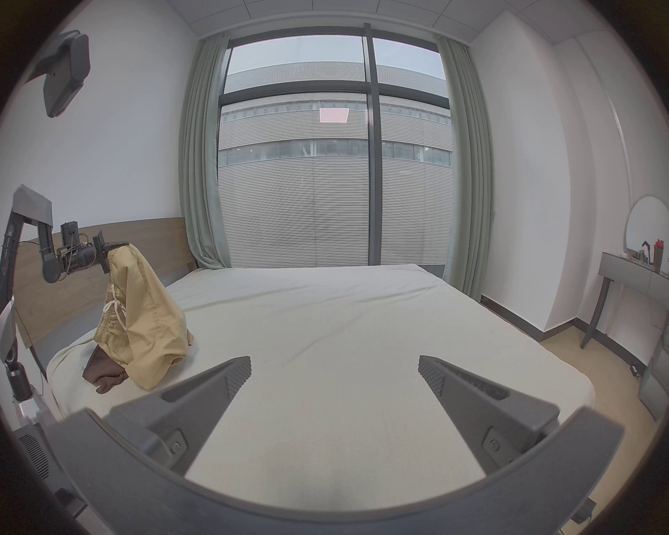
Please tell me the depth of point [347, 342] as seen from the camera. 0.562 m.
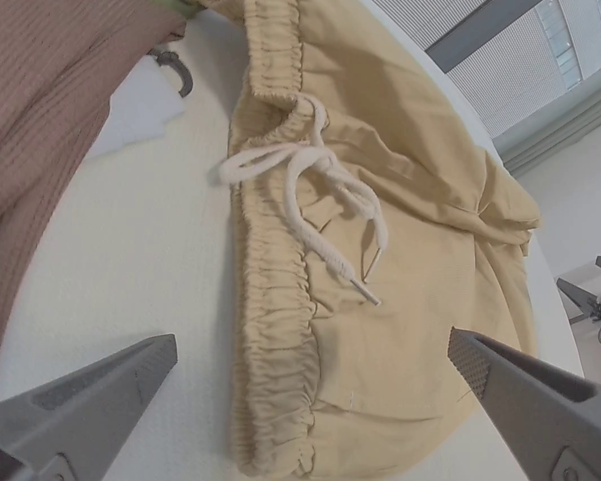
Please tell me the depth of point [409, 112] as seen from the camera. 0.161 m.
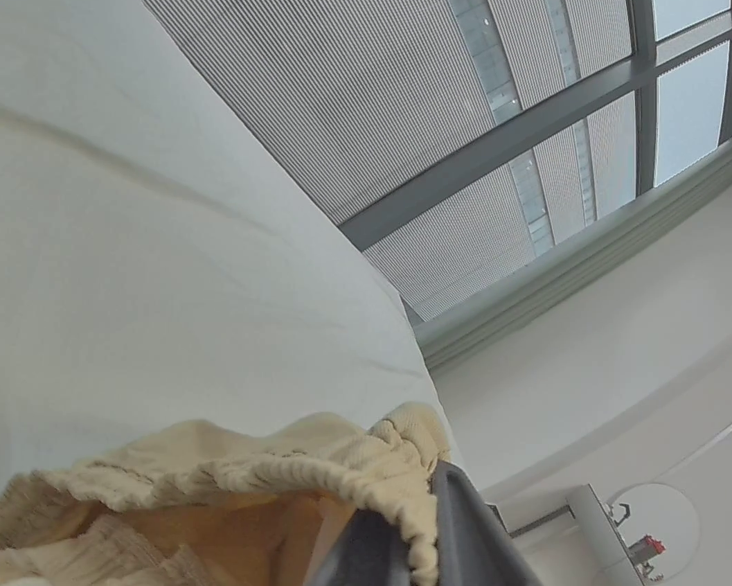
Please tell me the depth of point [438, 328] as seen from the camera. 1.899 m.
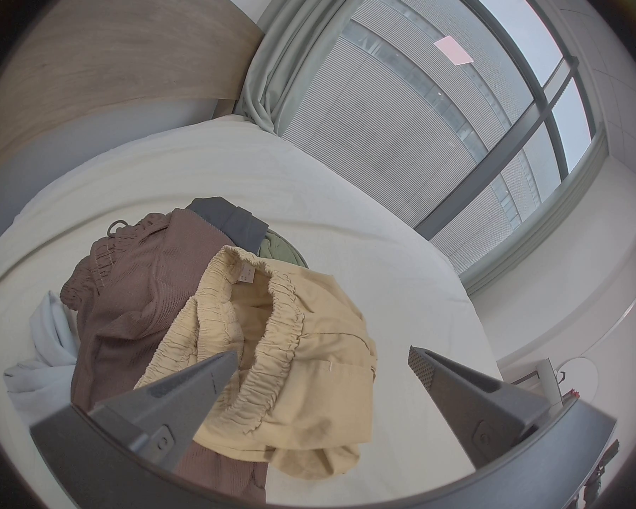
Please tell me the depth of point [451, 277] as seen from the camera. 1.081 m.
